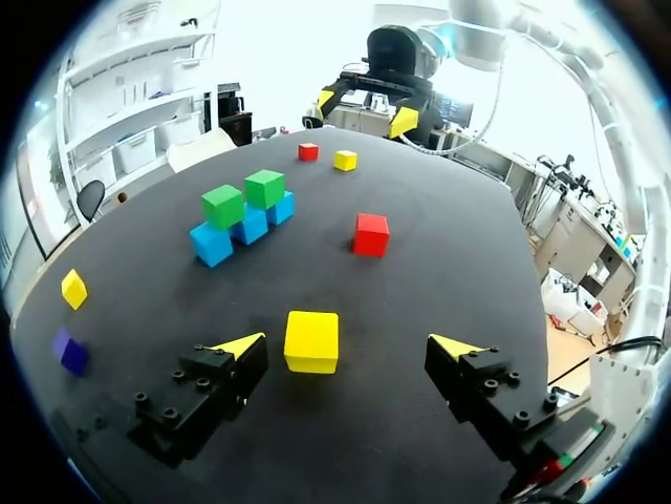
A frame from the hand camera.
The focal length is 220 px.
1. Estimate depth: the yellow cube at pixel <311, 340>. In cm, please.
approximately 11.9 centimeters
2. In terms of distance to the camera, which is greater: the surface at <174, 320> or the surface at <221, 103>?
the surface at <221, 103>
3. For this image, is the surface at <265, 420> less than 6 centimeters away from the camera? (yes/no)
no
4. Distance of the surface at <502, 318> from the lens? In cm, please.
approximately 17.7 centimeters
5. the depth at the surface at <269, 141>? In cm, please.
approximately 52.7 centimeters
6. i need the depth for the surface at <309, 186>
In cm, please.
approximately 32.6 centimeters
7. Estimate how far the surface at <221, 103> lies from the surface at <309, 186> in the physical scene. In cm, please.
approximately 184.4 centimeters
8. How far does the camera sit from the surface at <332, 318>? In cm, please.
approximately 13.2 centimeters
